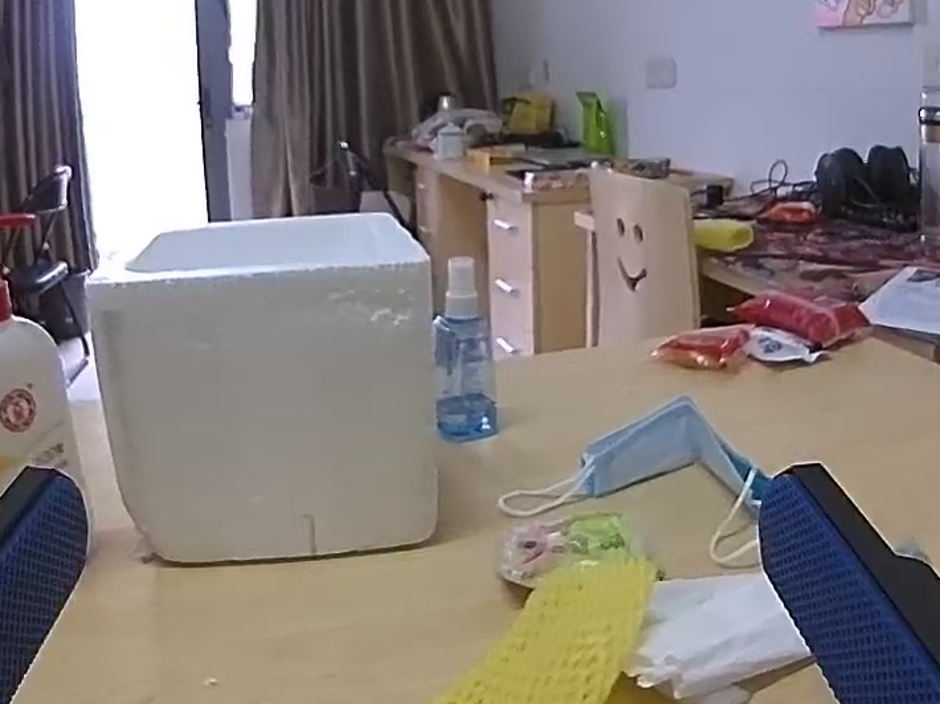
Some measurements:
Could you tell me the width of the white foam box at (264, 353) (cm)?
16.9 centimetres
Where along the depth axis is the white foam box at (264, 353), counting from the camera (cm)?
39.5 centimetres
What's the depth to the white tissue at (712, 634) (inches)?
11.8 inches
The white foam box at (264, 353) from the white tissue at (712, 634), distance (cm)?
24.8 centimetres
